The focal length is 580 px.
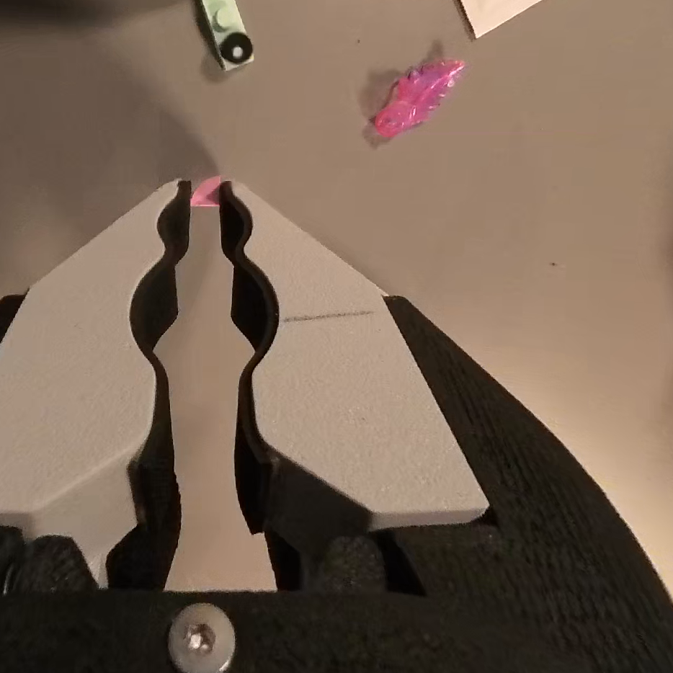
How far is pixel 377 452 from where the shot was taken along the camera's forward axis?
3.03 inches

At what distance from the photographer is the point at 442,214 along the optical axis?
174 millimetres

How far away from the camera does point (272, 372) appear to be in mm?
84

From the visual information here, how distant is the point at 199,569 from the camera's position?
0.19 m

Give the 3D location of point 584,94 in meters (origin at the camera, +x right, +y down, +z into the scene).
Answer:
(0.068, -0.072, 0.176)

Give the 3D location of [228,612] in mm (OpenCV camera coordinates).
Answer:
(-11, 24, 56)

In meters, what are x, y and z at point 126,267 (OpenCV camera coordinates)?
(-0.037, -0.012, 0.096)

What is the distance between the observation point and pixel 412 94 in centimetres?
15.4

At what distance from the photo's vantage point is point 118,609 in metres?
0.05

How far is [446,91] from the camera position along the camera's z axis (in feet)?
0.53

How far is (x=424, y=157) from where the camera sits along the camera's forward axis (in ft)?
0.55

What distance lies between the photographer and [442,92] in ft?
0.52
